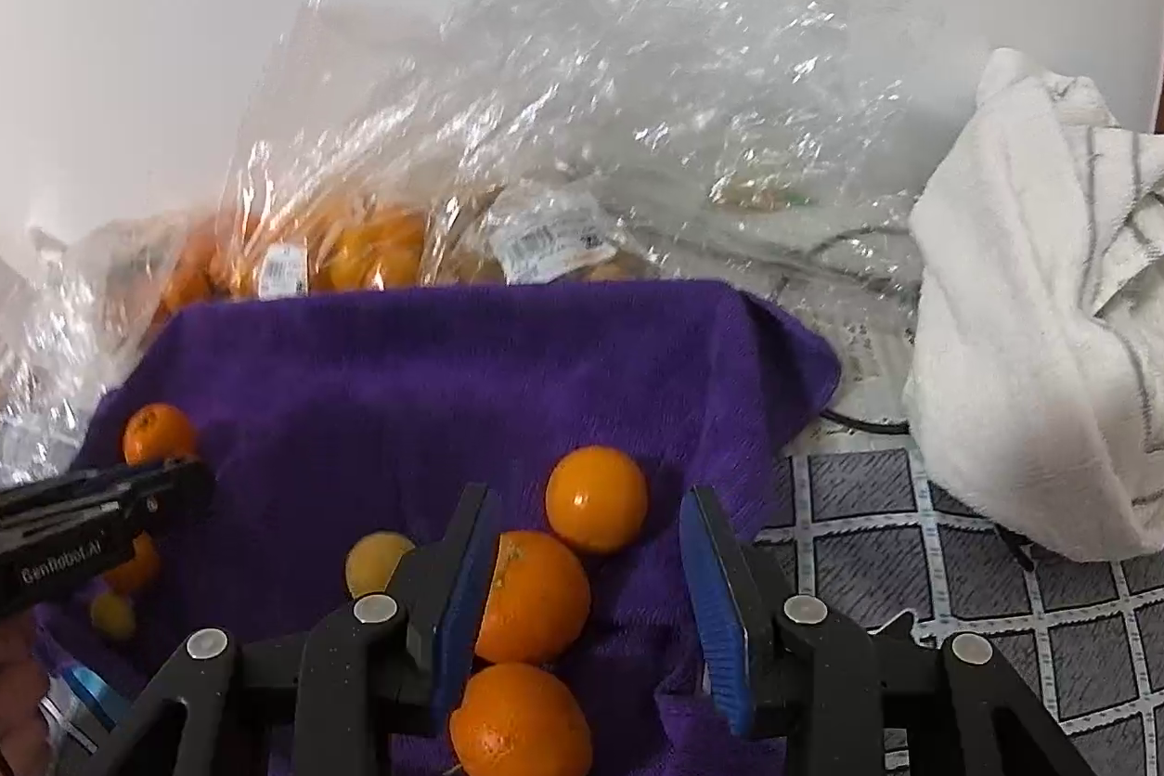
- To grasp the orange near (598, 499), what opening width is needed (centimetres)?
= 3.3
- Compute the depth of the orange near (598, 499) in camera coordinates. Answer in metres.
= 0.167
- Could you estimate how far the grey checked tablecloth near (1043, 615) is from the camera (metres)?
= 0.127
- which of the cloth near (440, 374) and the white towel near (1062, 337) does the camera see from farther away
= cloth
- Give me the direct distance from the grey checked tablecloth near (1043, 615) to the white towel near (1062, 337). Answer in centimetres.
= 9.0
